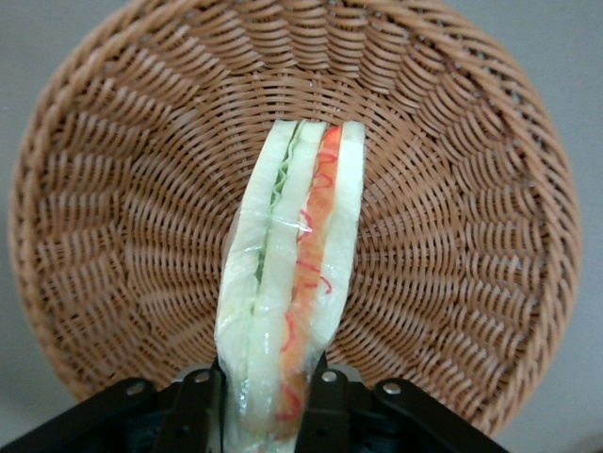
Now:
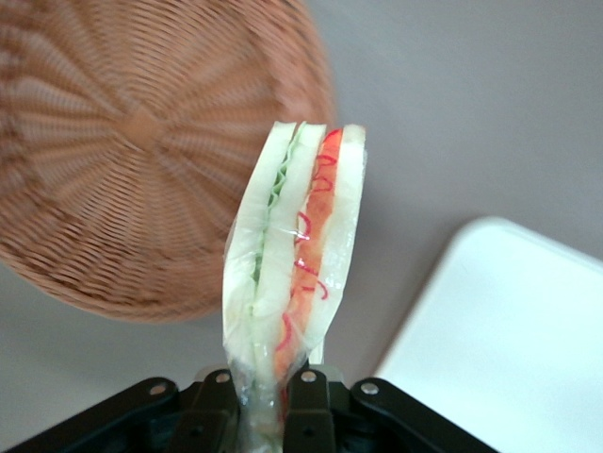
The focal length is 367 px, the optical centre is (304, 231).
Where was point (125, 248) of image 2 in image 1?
hidden
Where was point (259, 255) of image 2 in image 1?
moved
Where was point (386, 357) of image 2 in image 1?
out of view
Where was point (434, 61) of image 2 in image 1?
out of view
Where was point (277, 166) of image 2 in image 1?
moved
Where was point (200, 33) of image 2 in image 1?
[396, 171]
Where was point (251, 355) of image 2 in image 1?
moved
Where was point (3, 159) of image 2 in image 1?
[96, 248]
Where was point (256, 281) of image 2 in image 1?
moved
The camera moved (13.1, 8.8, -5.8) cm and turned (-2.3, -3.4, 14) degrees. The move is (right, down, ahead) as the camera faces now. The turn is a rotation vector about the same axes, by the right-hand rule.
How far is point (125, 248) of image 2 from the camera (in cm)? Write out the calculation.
Match in image 1: hidden, so can't triangulate
Depth by eye ~ 31.9 cm
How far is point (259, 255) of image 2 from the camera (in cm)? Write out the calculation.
Match in image 1: it moved, so can't triangulate
Depth by eye ~ 13.4 cm
